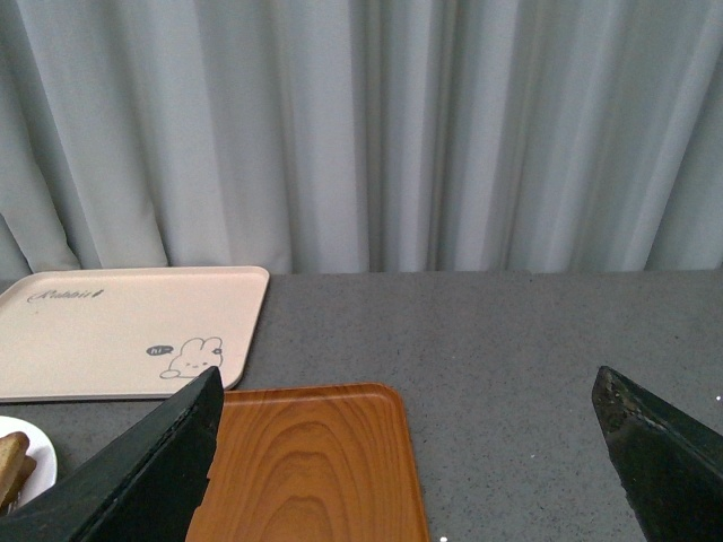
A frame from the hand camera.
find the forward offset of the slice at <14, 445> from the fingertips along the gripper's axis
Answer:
The slice at <14, 445> lies ahead of the gripper tips, along the gripper axis, by 173 mm.
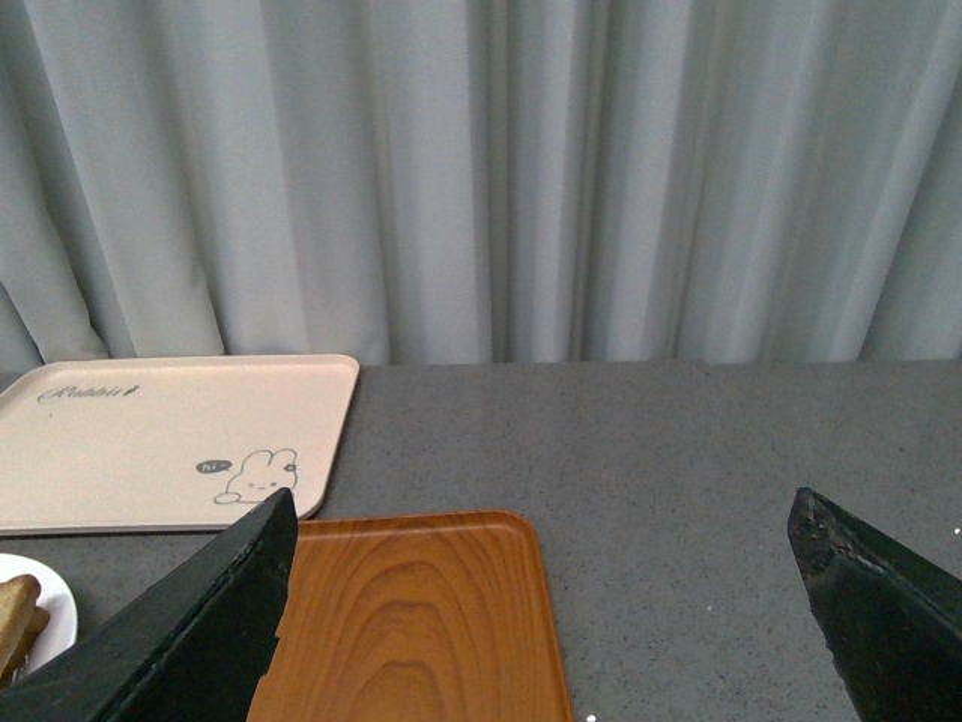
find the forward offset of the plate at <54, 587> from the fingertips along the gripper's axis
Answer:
The plate at <54, 587> lies ahead of the gripper tips, along the gripper axis, by 198 mm.
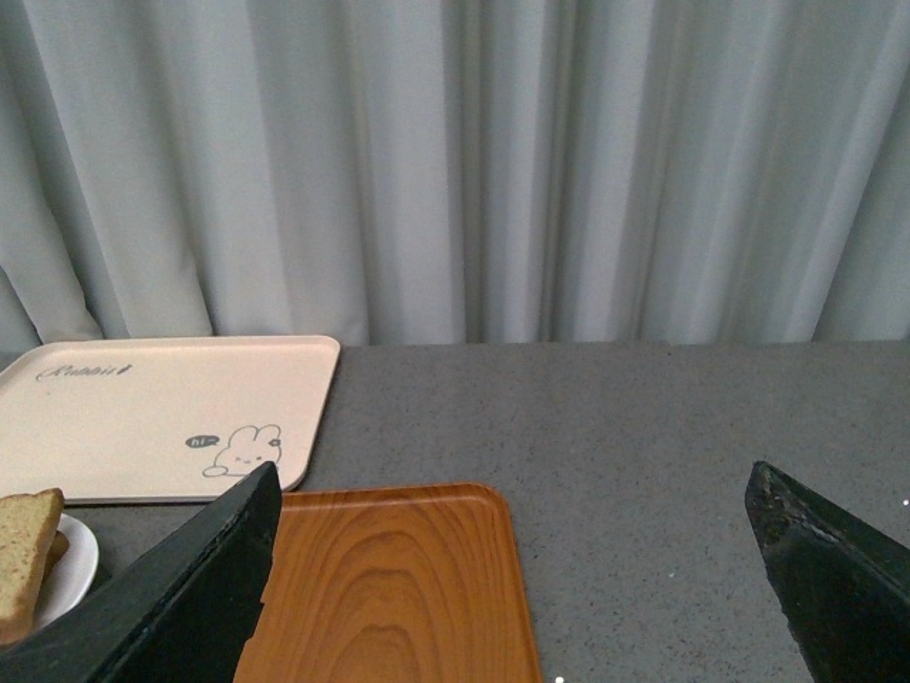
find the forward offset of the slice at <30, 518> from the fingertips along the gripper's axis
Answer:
The slice at <30, 518> lies ahead of the gripper tips, along the gripper axis, by 208 mm.
